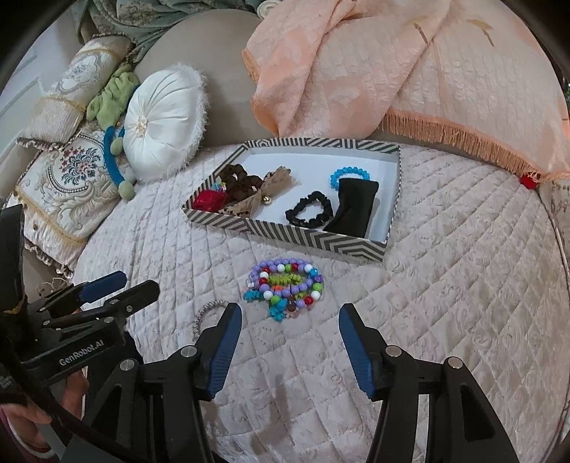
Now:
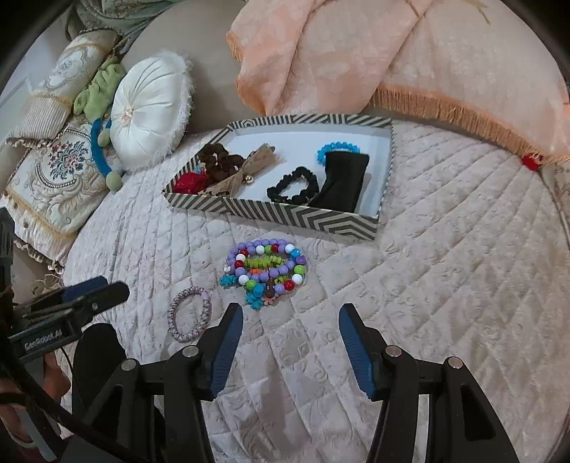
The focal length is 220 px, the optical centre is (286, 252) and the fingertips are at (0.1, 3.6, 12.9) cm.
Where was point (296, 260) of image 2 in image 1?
[314, 278]
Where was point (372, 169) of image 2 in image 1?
[380, 194]
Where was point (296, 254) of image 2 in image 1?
[314, 273]
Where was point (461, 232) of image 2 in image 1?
[459, 253]
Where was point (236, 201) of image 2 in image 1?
[258, 222]
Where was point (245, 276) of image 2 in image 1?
[269, 292]
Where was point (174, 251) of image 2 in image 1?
[195, 265]
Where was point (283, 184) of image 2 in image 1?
[299, 207]
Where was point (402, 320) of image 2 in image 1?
[405, 330]
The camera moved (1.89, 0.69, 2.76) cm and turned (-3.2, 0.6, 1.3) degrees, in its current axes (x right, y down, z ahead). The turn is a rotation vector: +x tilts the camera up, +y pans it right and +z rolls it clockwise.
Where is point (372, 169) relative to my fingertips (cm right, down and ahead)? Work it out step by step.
Match in image 1: (380, 194)
Lens distortion: too large to triangulate
Estimated depth ≈ 26.6 cm
Right of the camera ≈ 11.5 cm
Down from the camera ≈ -11.3 cm
Offset = (right, down, depth) - fingertips = (11.5, -11.3, 26.6) - (0.1, 3.6, 12.9) = (11.4, -14.9, 13.7) cm
Is that point where the fingertips would close? no
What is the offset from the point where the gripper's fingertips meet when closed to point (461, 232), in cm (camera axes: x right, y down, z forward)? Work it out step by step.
Match in image 1: (459, 253)
Lens distortion: too large to triangulate
Estimated depth ≈ 18.5 cm
Right of the camera ≈ 19.3 cm
Down from the camera ≈ -2.3 cm
Offset = (right, down, depth) - fingertips = (19.3, -2.3, 18.5) - (0.1, 3.6, 12.9) = (19.2, -5.9, 5.6) cm
Is that point where the fingertips would close? no
